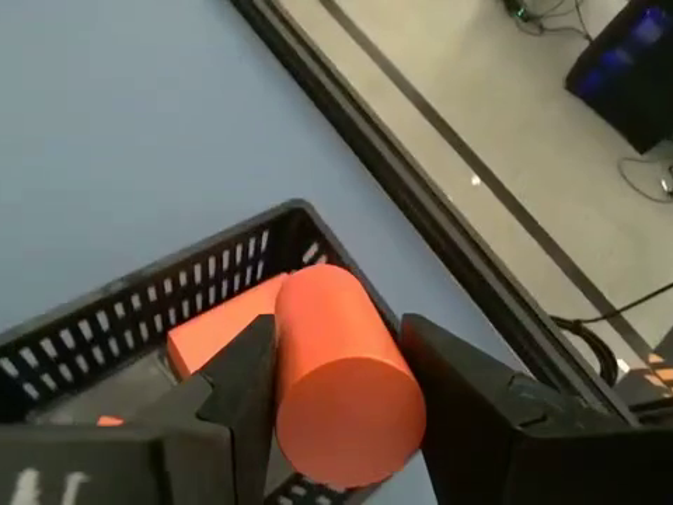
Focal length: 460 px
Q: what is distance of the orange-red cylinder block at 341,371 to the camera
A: 8.2 centimeters
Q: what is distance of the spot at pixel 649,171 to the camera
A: 202.2 centimeters
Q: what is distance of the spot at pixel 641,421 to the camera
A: 26.3 centimeters
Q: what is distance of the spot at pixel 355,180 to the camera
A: 29.2 centimeters
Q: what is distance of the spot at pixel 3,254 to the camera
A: 20.0 centimeters
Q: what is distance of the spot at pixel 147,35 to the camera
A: 29.3 centimeters
